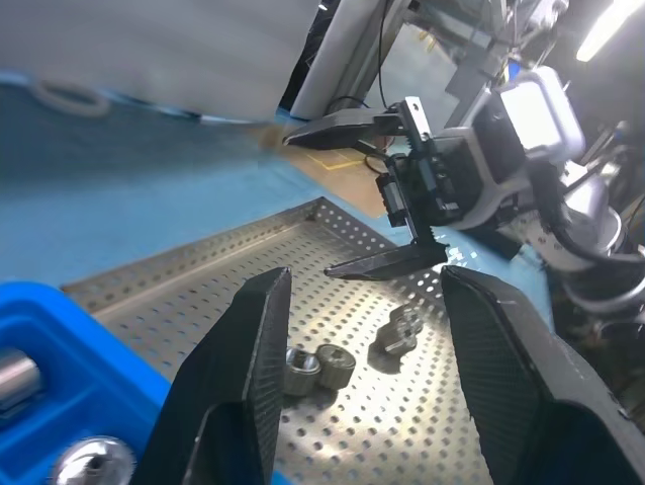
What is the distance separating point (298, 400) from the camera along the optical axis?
11.69 inches

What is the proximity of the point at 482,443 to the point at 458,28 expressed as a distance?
1.168 meters

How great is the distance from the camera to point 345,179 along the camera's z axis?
818mm

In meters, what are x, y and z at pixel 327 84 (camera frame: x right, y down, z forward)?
(0.011, -0.426, 1.069)

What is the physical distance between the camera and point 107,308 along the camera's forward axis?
0.281 meters

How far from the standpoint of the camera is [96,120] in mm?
543

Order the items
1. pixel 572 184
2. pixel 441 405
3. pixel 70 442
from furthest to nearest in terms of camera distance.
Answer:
pixel 441 405 > pixel 572 184 > pixel 70 442

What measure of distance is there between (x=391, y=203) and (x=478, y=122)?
0.067 m

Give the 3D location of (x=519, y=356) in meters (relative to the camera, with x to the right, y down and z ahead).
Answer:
(0.033, 0.020, 0.067)

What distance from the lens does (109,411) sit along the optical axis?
0.196m

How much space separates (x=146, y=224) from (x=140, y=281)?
107 mm

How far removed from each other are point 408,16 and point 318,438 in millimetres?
1188

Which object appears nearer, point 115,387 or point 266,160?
point 115,387

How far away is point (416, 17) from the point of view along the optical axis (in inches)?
44.74

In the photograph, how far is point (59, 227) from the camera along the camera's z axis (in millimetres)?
335

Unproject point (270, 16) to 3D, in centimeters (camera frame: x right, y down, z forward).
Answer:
(-10.3, -44.4, 77.5)

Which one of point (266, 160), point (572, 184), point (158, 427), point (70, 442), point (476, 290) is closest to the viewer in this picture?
point (158, 427)

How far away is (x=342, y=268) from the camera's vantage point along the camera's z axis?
0.800ft

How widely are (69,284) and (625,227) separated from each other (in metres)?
0.381

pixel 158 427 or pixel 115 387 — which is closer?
pixel 158 427

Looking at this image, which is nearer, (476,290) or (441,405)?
(476,290)

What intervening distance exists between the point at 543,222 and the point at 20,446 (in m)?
0.268

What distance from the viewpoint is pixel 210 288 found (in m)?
0.361
